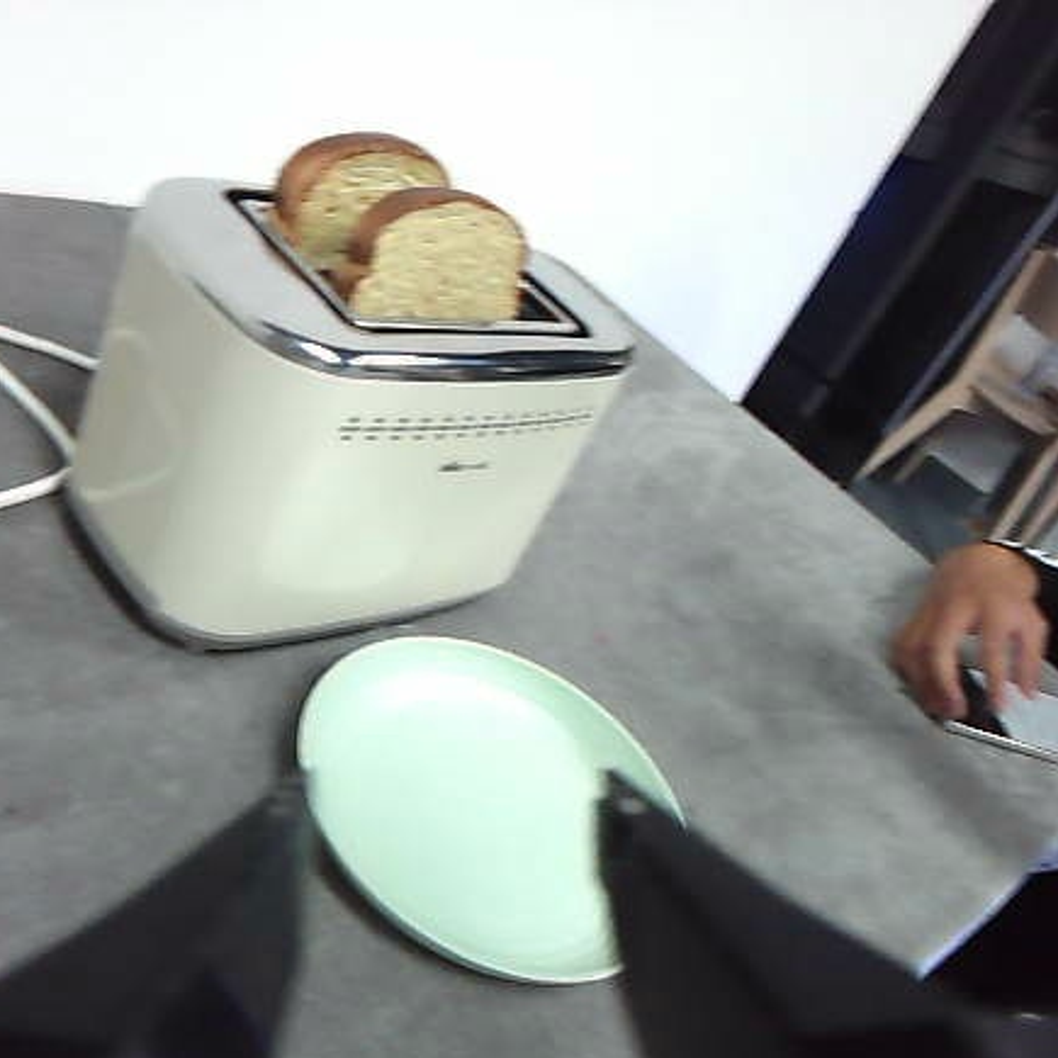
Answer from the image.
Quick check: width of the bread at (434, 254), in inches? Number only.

2.2

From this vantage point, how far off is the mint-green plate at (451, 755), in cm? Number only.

54.1

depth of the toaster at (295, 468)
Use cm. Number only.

46.5

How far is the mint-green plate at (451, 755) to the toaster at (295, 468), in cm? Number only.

16.7

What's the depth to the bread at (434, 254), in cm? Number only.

49.3

